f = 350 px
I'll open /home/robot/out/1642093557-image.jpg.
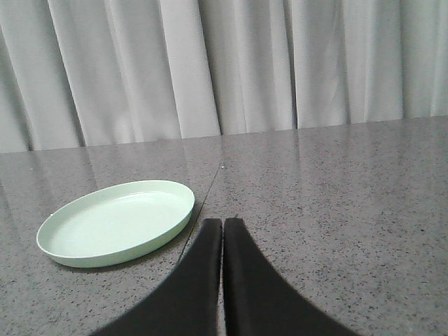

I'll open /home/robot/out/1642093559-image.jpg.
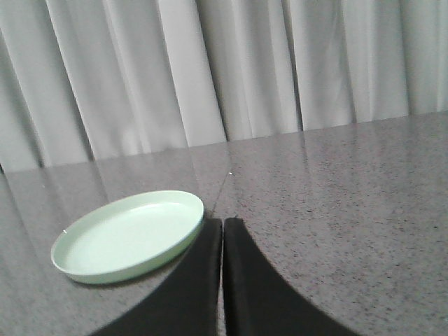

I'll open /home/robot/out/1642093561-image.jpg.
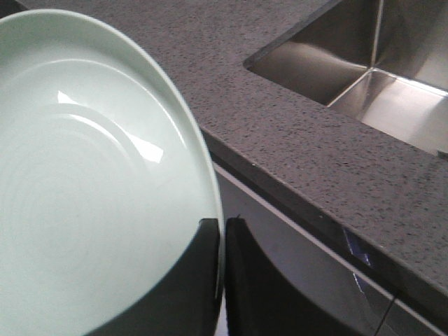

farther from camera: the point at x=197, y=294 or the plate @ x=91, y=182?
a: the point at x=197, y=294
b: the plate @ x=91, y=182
b
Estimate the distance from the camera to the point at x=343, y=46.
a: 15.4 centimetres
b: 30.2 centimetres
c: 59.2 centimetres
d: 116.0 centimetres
c
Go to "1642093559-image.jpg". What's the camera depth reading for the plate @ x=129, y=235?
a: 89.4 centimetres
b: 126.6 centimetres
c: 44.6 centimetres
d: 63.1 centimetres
c
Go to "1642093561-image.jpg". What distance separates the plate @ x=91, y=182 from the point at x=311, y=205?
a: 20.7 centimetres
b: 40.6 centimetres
a
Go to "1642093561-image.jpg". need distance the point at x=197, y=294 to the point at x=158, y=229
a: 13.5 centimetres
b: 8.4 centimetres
b
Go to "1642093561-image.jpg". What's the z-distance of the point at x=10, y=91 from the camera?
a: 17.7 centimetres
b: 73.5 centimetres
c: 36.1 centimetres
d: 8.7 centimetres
a
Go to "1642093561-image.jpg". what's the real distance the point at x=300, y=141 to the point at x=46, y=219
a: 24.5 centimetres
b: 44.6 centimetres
a
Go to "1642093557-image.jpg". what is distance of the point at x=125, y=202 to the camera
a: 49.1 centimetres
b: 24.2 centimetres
a
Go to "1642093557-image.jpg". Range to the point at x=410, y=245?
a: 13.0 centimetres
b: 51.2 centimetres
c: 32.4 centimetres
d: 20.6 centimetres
c
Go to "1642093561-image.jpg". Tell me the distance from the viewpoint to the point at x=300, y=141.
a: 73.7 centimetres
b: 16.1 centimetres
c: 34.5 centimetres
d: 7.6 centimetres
c
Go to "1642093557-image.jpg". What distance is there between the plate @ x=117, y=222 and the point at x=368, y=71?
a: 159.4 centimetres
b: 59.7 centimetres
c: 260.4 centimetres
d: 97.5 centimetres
b
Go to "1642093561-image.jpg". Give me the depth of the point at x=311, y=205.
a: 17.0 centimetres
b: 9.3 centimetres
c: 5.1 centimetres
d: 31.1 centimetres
d
